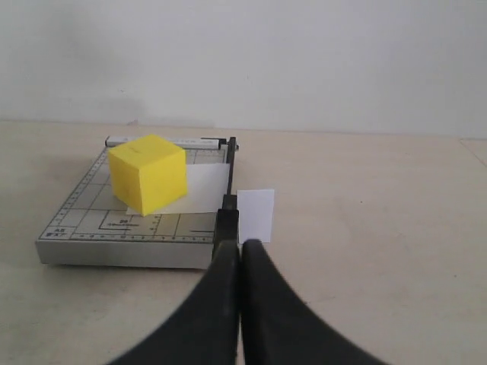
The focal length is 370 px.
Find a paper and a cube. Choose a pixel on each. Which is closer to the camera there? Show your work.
Paper: pixel (249, 220), depth ≈ 45.6 cm
Cube: pixel (148, 165), depth ≈ 38.4 cm
Compare the depths: 38.4 < 45.6
Closer: cube
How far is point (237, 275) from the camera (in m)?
0.09
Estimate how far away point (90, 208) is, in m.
0.42
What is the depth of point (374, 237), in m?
0.45
